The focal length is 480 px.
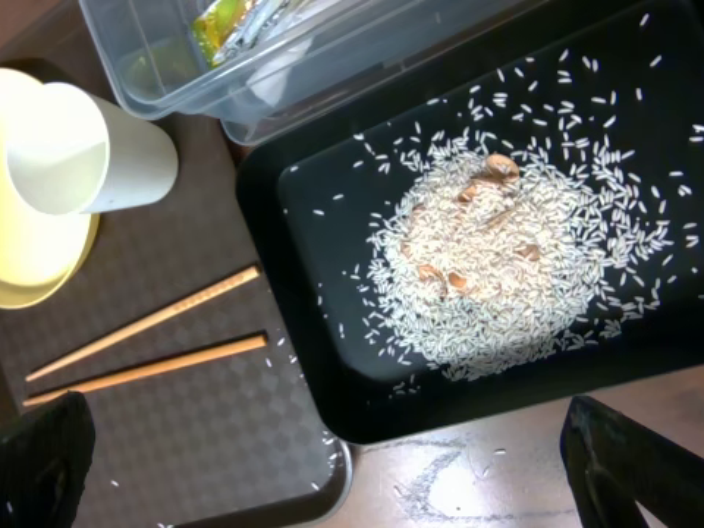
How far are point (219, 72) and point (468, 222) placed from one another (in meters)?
0.16

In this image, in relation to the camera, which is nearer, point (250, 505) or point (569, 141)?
point (569, 141)

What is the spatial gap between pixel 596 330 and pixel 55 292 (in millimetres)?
392

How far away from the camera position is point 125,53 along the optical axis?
229 millimetres

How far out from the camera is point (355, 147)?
0.30 metres

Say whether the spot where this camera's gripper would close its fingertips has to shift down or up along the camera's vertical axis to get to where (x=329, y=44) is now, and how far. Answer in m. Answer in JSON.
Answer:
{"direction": "up", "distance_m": 0.152}

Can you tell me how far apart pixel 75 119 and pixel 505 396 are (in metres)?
0.30

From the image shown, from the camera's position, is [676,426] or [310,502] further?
[310,502]

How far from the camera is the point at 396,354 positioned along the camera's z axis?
1.009 feet

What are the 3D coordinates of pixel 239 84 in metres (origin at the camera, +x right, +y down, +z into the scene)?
(-0.061, -0.098, 0.255)

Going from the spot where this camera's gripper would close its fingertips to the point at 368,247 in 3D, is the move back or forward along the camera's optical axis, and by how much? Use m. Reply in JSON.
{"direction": "forward", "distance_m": 0.210}

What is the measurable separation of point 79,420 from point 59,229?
330 mm

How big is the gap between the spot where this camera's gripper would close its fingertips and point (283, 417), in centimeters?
25.1

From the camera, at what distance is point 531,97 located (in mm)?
272

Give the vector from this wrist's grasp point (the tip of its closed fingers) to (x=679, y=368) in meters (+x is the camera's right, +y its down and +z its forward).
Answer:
(0.164, 0.016, 0.143)

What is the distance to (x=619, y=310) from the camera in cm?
27.3

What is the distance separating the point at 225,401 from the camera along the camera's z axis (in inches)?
13.47

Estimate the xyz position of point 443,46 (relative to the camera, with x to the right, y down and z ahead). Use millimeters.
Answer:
(53, -127, 279)

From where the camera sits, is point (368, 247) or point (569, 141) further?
point (368, 247)

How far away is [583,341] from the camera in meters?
0.28

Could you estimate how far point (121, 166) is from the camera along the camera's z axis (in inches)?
10.32

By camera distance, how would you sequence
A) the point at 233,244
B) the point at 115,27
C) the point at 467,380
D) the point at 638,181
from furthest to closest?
the point at 233,244 → the point at 467,380 → the point at 638,181 → the point at 115,27

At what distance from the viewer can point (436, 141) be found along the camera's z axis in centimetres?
28.7

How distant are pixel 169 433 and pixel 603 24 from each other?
15.34 inches

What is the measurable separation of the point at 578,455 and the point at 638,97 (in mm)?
235

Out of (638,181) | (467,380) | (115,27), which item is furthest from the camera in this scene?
(467,380)

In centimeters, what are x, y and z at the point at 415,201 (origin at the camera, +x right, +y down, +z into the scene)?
(3.8, -3.8, 29.3)
